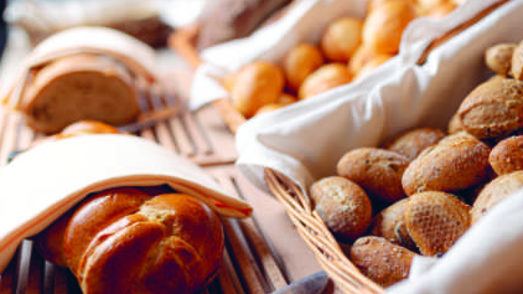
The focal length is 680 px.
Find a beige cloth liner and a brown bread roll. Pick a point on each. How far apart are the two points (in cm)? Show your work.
Beige cloth liner: at (84, 45), depth ≈ 93.8 cm
Brown bread roll: at (138, 249), depth ≈ 52.3 cm
Gap in the image plane ≈ 28.4 cm
Depth gap = 93.8 - 52.3 = 41.5 cm
Distance = √(gap in the image plane² + depth gap²) = √(28.4² + 41.5²) = 50.3 cm
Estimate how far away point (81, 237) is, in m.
0.545
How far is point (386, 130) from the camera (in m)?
0.734
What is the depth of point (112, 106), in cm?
90.7
